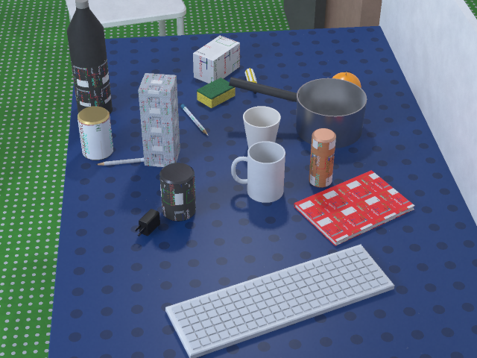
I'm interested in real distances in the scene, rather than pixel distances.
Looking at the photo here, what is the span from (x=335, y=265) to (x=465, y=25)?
0.595 m

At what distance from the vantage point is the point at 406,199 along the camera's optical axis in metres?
1.872

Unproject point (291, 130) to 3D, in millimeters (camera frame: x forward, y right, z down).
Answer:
(2098, 131, -122)

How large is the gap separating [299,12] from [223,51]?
1.602 meters

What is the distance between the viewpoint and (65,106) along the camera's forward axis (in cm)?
354.6

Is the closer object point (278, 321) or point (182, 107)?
point (278, 321)

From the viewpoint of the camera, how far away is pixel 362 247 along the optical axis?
1748 millimetres

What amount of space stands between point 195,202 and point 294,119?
16.77 inches

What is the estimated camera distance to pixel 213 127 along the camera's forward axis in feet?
6.905

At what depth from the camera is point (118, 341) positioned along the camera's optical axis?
1.567 metres

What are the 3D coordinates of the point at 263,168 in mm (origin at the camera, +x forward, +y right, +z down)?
(1820, 54, -23)

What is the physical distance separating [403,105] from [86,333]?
3.452 feet

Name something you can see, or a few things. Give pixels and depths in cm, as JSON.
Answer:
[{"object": "keyboard", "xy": [276, 300], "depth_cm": 162.5}, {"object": "cup", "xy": [261, 124], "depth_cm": 204.6}]

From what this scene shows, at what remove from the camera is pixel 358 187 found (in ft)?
6.249

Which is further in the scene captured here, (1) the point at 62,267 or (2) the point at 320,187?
(2) the point at 320,187

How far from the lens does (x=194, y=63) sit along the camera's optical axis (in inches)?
88.87

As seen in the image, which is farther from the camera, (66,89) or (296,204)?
(66,89)

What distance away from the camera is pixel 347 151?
6.664 feet
